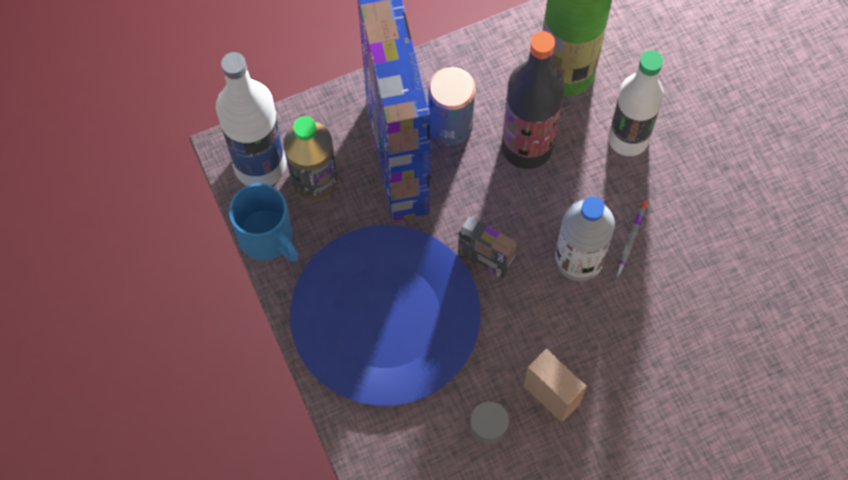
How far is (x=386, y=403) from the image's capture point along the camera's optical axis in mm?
1895

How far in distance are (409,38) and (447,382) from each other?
47.1 centimetres

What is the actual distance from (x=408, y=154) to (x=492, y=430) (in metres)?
0.383

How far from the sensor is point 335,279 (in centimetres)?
197.0

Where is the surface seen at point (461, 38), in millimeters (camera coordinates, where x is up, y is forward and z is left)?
(305, 2123, -57)

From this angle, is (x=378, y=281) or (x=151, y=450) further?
(x=151, y=450)

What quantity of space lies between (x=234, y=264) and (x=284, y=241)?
0.802 metres

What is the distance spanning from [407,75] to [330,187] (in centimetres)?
31.7

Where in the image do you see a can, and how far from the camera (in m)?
[451, 106], 1.944 m

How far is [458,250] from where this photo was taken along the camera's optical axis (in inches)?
77.92

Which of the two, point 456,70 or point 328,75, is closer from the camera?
point 456,70

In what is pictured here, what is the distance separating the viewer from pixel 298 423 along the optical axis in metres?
2.579

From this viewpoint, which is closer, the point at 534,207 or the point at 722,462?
the point at 722,462

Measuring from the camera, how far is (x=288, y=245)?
1916 mm

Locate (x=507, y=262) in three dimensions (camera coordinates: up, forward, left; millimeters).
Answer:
(-31, 1931, -115)

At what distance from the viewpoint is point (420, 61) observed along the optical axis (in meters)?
2.109

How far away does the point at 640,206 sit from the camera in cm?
201.2

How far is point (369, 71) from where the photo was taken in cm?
185.9
